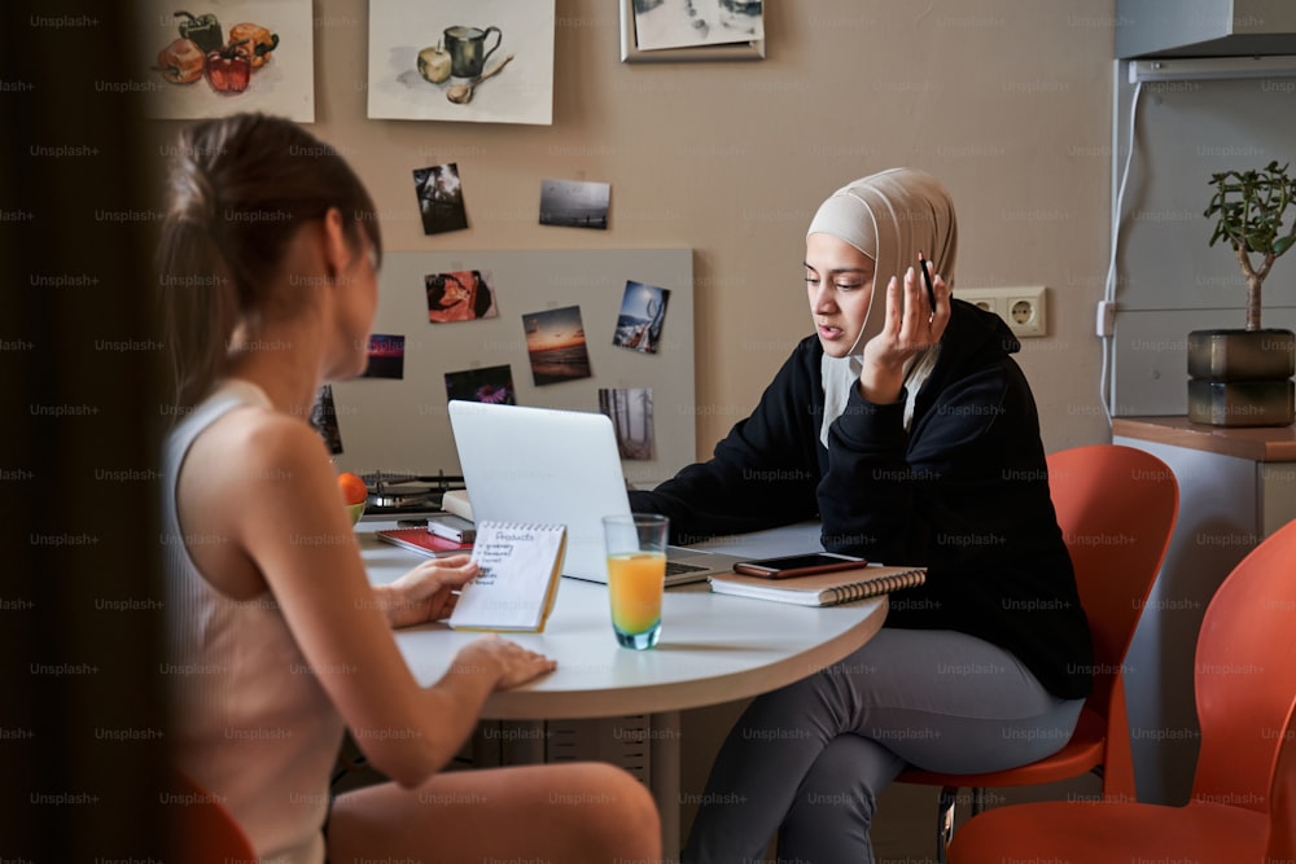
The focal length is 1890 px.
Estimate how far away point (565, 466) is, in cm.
200.9
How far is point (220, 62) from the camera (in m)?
2.870
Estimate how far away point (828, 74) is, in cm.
301.1
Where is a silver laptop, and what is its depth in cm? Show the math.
Location: (556, 481)
Edge pixels: (450, 411), (706, 577)
Size in pixels = √((706 − 450)² + (577 − 411)²) = 305 px
Physical size ≈ 33.4 cm
Distance from the camera = focal length × physical size ÷ size in pixels = 1890 × 33.4 ÷ 305 = 207.0 cm
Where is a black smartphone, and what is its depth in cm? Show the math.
Location: (797, 565)
Edge pixels: (734, 569), (866, 561)
Size in pixels = √((866 − 734)² + (569 − 561)²) = 132 px
Physical size ≈ 14.8 cm
Distance from the camera = focal length × physical size ÷ size in pixels = 1890 × 14.8 ÷ 132 = 211.9 cm
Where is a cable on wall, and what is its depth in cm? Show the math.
Location: (1111, 272)
Edge pixels: (1108, 428), (1137, 80)
Size in pixels = √((1137 − 1108)² + (428 − 80)²) = 349 px
Physical size ≈ 56.7 cm
Distance from the camera = focal length × physical size ÷ size in pixels = 1890 × 56.7 ÷ 349 = 307.1 cm
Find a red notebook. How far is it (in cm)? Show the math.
Location: (424, 542)
Edge pixels: (376, 533), (471, 551)
Size in pixels = √((471 − 376)² + (551 − 533)²) = 97 px
Physical size ≈ 11.8 cm
Distance from the camera = focal length × physical size ÷ size in pixels = 1890 × 11.8 ÷ 97 = 229.9 cm
